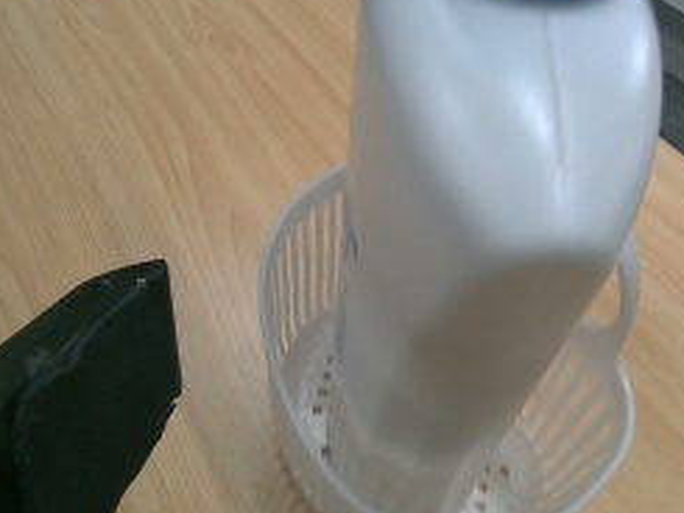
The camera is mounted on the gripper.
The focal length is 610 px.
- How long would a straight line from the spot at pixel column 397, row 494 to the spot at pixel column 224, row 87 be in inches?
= 11.4
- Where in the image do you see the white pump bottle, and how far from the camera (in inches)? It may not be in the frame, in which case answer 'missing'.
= column 495, row 193, 3.2 inches
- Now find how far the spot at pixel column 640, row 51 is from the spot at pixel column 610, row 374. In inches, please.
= 4.7
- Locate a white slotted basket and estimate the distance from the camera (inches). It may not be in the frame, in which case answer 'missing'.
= column 590, row 458, 7.0 inches
